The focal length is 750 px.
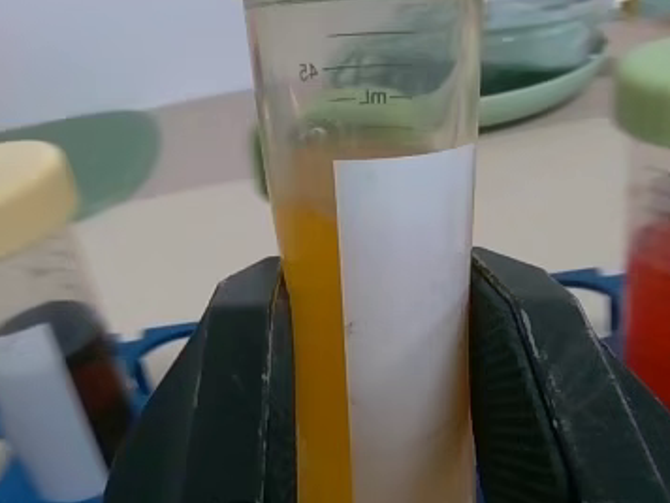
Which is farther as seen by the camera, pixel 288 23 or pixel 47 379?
pixel 47 379

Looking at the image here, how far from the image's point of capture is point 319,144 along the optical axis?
0.267ft

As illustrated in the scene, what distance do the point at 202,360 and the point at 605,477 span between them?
3.7 centimetres

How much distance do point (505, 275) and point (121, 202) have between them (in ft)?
1.18

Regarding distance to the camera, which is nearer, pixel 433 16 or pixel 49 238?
pixel 433 16

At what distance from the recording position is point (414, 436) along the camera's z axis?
0.09 metres

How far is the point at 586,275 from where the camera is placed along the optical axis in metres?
0.21

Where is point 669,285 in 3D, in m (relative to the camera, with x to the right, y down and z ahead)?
(0.066, 0.007, 0.150)

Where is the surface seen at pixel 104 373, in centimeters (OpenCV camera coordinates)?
(-5.0, 2.7, 16.3)

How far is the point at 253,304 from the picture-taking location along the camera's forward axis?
84 millimetres

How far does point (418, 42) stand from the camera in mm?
78

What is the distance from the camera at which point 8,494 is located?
0.17m

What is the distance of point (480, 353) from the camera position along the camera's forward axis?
0.09 meters

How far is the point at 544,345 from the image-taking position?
74 mm

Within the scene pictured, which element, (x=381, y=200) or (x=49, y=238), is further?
(x=49, y=238)

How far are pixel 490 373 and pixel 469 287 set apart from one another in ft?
0.04

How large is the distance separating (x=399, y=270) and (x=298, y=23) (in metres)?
0.03

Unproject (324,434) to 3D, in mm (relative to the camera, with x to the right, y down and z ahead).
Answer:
(-1, 22, 91)

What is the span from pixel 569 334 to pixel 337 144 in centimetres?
3.1

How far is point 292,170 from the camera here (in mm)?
84
